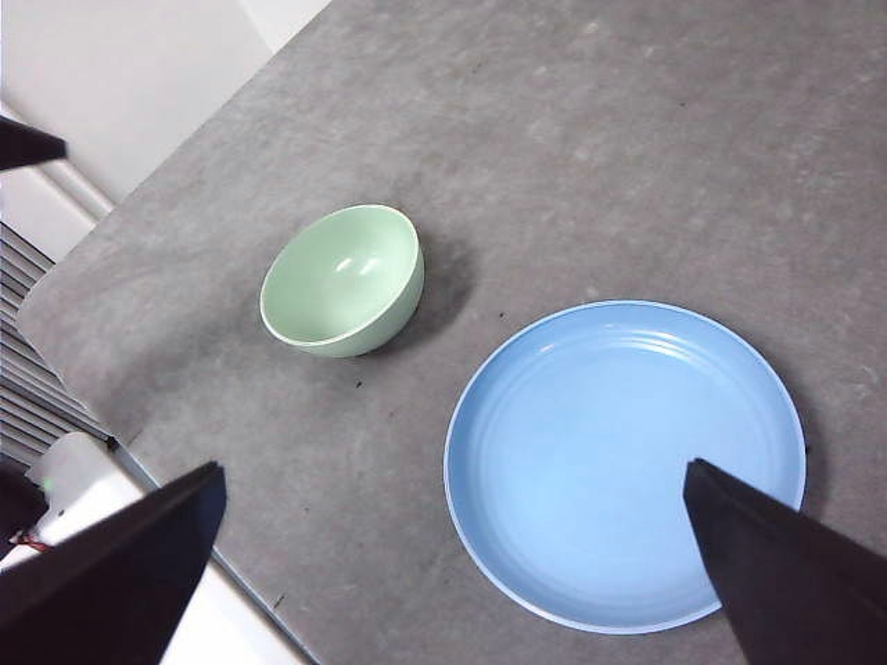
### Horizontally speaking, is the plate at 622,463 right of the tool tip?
yep

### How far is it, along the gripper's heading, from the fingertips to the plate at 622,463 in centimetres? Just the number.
21.2

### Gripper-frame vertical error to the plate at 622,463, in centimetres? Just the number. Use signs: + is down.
13.5

